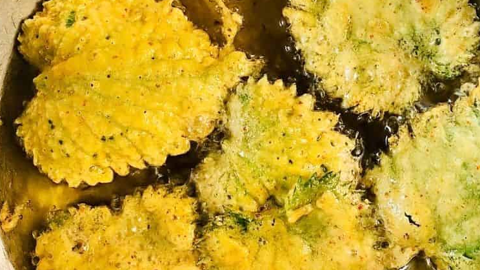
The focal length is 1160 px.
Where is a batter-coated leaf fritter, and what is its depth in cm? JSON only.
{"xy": [119, 81], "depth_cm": 42.0}
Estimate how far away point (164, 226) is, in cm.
42.3
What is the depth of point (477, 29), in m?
0.435
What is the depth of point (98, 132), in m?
0.420
